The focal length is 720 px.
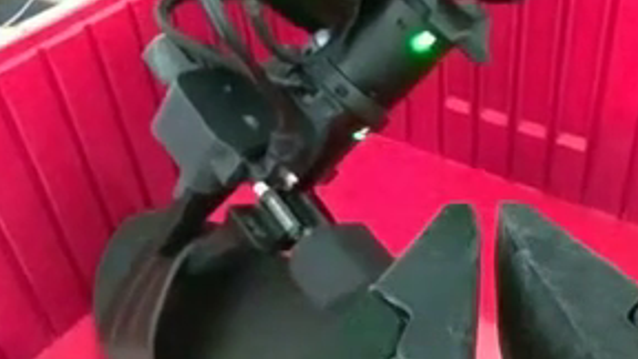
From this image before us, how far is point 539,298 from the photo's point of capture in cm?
7.6

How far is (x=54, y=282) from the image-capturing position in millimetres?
506

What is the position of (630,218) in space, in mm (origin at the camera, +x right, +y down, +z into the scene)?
(233, 30, 515)

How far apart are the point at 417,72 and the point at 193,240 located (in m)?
0.16

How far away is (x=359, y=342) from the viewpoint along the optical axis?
66 millimetres

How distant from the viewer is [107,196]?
1.696 ft

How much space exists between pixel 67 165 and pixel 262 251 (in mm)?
170

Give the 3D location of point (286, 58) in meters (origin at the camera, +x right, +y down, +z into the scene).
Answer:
(-0.014, -0.058, 0.348)

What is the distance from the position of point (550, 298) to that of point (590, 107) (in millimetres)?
453

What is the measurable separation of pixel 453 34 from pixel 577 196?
0.25 m

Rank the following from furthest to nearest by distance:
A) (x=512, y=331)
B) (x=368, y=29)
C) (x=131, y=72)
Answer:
(x=131, y=72) > (x=368, y=29) > (x=512, y=331)

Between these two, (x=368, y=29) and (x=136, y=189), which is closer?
(x=368, y=29)

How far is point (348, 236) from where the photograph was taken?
35.3 centimetres

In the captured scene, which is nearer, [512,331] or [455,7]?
[512,331]

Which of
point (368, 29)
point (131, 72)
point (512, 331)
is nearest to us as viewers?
point (512, 331)

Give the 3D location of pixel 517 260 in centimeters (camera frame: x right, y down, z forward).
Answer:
(2.4, 1.0, 8.5)

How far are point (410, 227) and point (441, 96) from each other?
0.11m

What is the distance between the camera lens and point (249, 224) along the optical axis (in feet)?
1.23

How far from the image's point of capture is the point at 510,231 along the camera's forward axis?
0.304 ft

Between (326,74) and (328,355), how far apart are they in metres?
0.29

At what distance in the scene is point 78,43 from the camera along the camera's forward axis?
1.484ft

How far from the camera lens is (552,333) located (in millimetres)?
72
